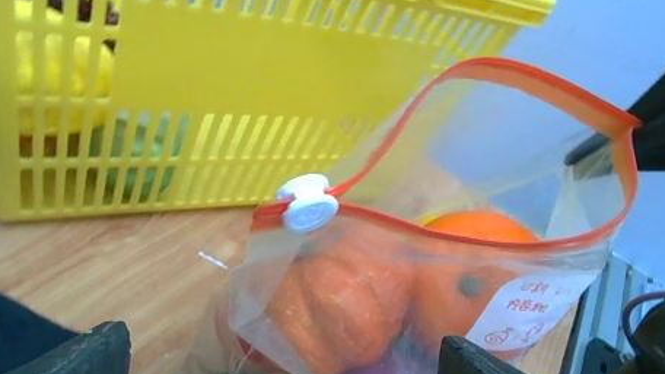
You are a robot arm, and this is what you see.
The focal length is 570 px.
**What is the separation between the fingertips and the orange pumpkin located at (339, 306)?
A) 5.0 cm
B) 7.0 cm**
B) 7.0 cm

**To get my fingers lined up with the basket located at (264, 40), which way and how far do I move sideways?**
1.8 cm to the left.

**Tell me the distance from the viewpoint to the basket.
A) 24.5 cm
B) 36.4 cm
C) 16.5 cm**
B) 36.4 cm

